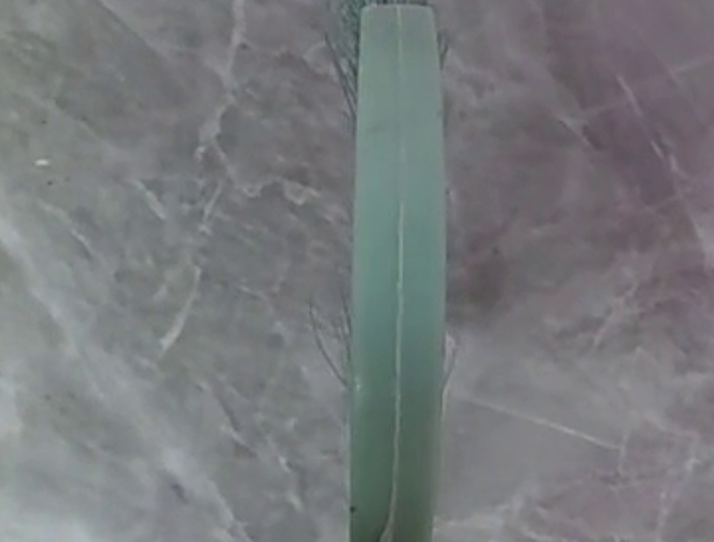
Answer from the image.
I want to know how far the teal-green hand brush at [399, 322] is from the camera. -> 76 millimetres
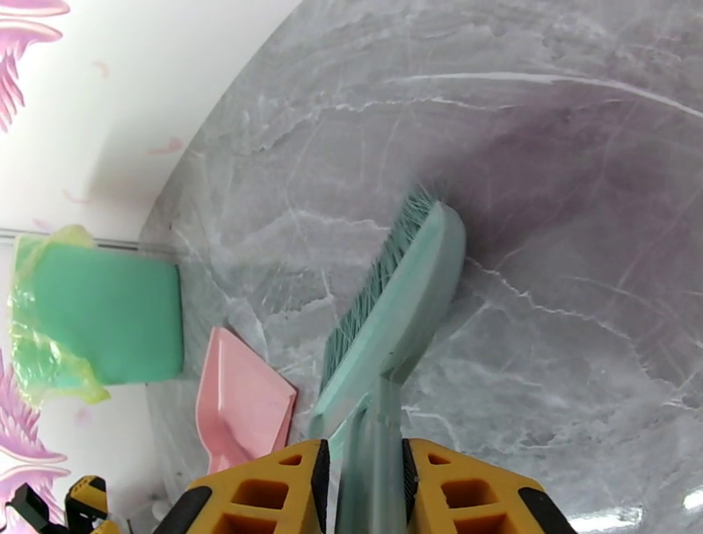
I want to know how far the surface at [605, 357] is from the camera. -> 128 millimetres
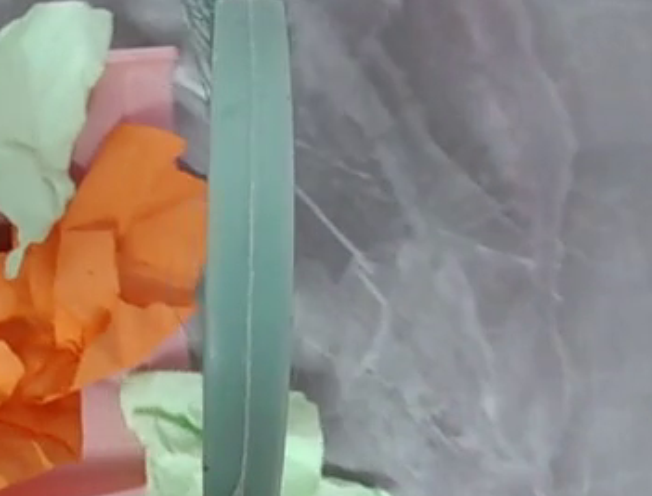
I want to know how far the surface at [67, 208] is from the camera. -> 227 millimetres
